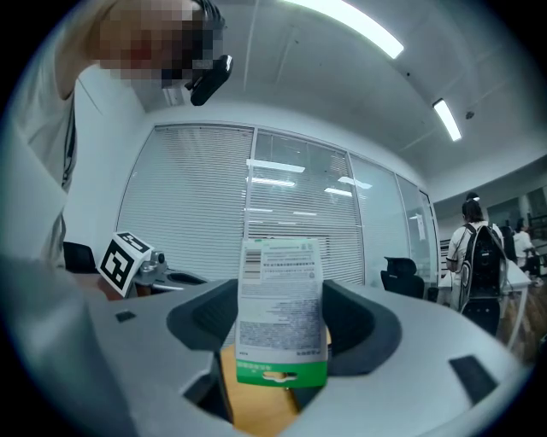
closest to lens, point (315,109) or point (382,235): point (382,235)
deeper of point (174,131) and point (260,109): point (260,109)
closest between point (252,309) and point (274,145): point (252,309)
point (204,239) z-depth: 31.6 inches
